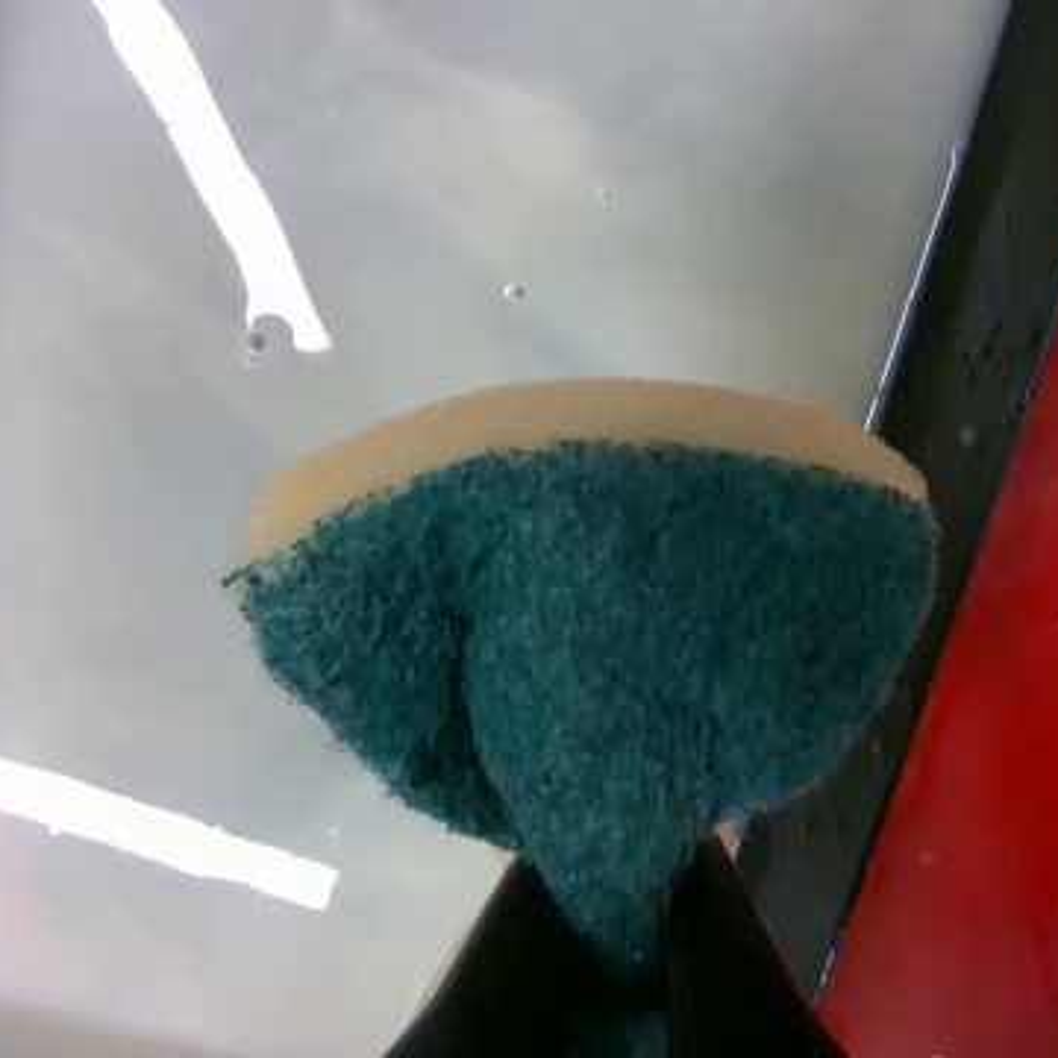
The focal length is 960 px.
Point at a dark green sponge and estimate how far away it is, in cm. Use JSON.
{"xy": [589, 630], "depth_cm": 7.4}
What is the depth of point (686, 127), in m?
0.156
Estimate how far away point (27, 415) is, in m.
0.164
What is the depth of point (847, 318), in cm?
16.1
